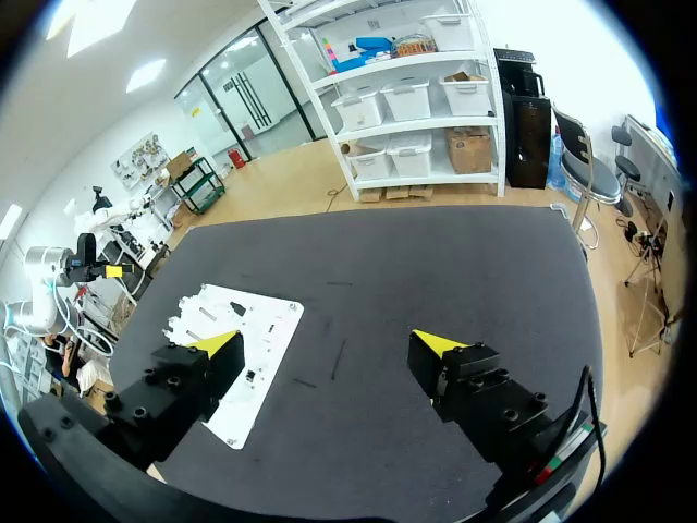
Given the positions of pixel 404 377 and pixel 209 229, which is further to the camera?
pixel 209 229

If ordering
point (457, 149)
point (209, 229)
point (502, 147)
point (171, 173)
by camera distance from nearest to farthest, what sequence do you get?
point (209, 229) < point (502, 147) < point (457, 149) < point (171, 173)

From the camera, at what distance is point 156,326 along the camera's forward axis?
0.48 m

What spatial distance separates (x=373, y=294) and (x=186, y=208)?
3.84 m

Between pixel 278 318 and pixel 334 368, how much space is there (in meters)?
0.13

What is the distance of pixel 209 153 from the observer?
357.5 centimetres

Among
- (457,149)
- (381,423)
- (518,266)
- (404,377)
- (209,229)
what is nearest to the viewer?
(381,423)

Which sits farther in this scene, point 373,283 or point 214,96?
point 214,96

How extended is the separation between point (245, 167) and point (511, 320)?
13.201ft

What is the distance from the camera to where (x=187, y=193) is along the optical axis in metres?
2.73

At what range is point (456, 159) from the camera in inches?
46.79

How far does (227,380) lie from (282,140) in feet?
12.06

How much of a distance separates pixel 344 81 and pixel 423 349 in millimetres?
1811

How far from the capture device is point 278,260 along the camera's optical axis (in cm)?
46.1

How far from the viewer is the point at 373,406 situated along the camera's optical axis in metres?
0.22

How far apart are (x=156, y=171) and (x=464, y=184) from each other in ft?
13.88

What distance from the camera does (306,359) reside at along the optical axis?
29.6cm

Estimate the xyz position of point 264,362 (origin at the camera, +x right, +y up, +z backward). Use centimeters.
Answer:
(-10.5, -15.9, -30.2)

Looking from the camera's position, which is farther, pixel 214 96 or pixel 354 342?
pixel 214 96

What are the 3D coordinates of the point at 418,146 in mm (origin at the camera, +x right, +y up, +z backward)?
(501, 654, -1223)

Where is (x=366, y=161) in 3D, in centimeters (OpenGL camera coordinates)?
(20.3, 61.3, -143.1)

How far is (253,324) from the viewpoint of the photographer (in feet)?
1.18

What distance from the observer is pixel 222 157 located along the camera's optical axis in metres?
3.60
